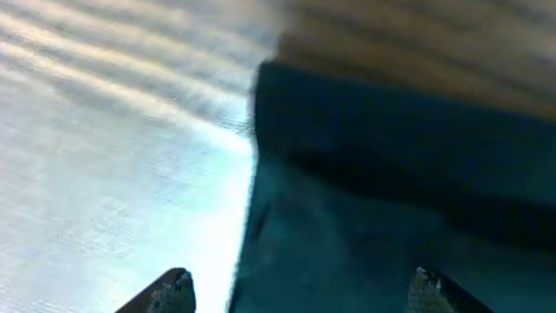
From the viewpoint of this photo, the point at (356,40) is 5.0 in away.
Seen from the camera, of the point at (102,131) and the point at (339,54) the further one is the point at (102,131).
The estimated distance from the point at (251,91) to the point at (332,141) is 1.2 in.
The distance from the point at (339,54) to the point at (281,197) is 2.1 in.
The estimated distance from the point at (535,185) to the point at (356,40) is 2.8 in.
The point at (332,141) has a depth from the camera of 5.3 in.
